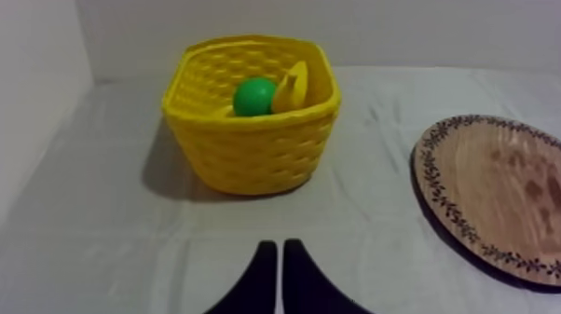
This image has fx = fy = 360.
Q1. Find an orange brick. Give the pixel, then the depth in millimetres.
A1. There isn't an orange brick in this view.

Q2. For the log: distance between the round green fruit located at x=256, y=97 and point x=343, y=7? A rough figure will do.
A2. roughly 293mm

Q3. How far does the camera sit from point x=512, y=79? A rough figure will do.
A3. roughly 658mm

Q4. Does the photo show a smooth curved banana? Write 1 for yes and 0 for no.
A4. 1

